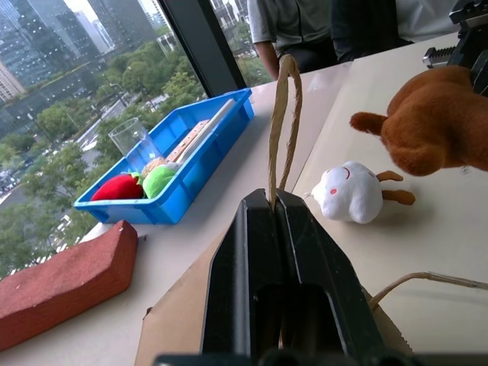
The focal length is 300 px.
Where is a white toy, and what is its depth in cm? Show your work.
Location: (354, 191)
Endpoints: (321, 208), (399, 174)
Size in pixels = sqrt((399 - 321)^2 + (208 - 174)^2) = 85 px
Real size: about 9.0 cm
Depth = focal length * real size / size in pixels = 300 * 9.0 / 85 = 31.8 cm
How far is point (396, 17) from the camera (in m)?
0.799
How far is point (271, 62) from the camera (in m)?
1.122
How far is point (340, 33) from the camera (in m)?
0.832
